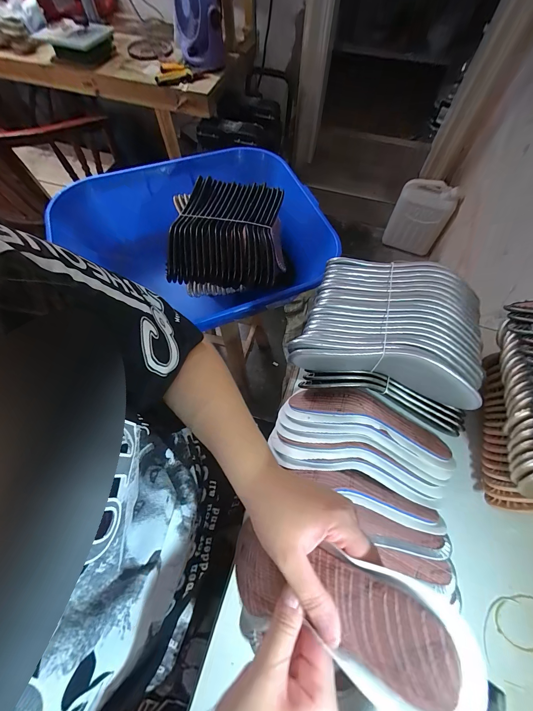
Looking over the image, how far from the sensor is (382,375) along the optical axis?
0.421 meters

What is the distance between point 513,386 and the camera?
14.18 inches

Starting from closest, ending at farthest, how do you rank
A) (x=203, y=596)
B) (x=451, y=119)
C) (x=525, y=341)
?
(x=525, y=341), (x=203, y=596), (x=451, y=119)

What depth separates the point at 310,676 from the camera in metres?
0.202

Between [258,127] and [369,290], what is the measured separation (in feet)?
3.687

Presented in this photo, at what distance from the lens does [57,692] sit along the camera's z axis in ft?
0.598

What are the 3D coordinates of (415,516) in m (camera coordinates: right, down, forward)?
(0.183, 0.198, 0.356)

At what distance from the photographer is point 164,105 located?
1.082m

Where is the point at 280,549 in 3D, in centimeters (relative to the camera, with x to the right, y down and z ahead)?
(1.1, 15.4, 23.0)

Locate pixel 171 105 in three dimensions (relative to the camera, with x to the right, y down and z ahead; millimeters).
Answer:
(-350, -926, 1074)

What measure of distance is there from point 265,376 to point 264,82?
4.690 ft

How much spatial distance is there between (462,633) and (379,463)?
0.229 metres

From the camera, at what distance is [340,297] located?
15.97 inches

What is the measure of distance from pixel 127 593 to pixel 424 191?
1642 mm

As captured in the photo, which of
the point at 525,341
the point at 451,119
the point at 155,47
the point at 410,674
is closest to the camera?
the point at 410,674

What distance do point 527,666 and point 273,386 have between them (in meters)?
1.031

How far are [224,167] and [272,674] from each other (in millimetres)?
999

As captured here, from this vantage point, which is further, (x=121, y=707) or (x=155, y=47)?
(x=155, y=47)

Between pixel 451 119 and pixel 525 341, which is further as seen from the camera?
pixel 451 119

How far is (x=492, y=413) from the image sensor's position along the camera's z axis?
413mm

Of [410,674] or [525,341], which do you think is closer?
[410,674]

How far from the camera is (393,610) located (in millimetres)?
189

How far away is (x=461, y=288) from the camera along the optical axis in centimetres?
40.7
